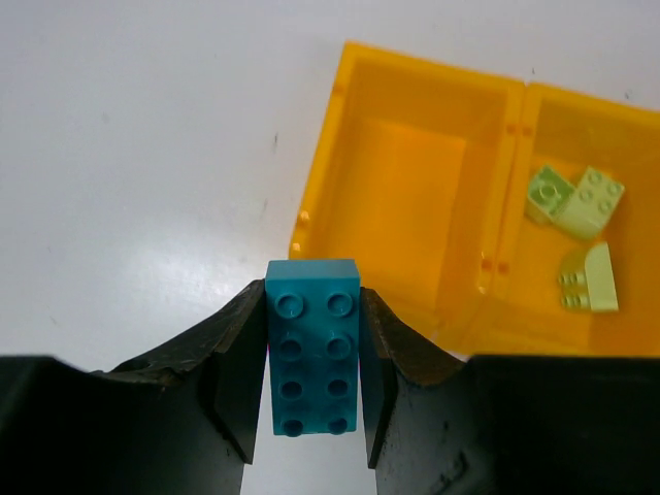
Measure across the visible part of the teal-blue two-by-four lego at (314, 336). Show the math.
Actual size ≈ 6.2 cm
Opposite edges: (312, 260), (317, 433)
Size in pixels = √((317 - 312)² + (433 - 260)²) = 173 px
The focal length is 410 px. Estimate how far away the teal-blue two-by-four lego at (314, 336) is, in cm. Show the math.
Distance = focal length × actual size / size in pixels = 410 × 6.2 / 173 = 14.7 cm
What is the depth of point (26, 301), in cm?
30.8
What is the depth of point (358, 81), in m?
0.273
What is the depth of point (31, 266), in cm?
31.2
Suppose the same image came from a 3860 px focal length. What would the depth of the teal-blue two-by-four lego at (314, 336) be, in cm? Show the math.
Distance = focal length × actual size / size in pixels = 3860 × 6.2 / 173 = 138.3 cm
